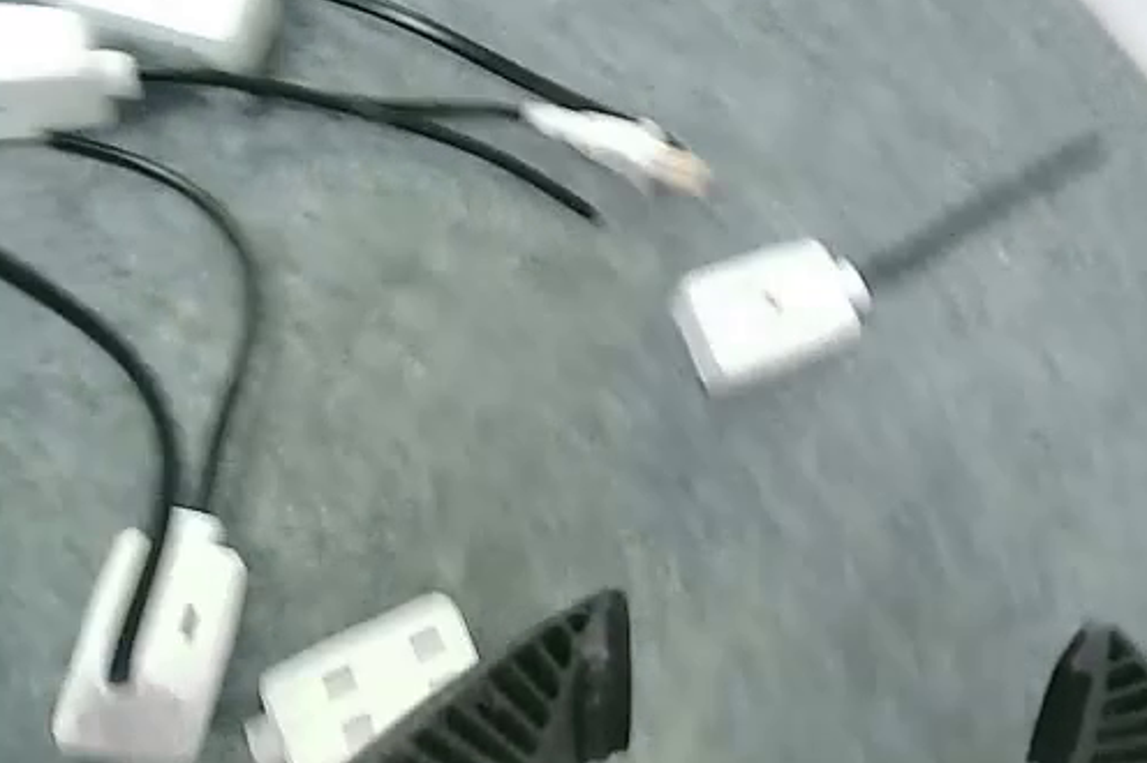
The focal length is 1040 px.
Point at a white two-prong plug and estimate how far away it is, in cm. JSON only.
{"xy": [350, 687], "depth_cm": 24.6}
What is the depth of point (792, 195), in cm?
33.8
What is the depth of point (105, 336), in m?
0.266
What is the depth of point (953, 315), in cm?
34.7
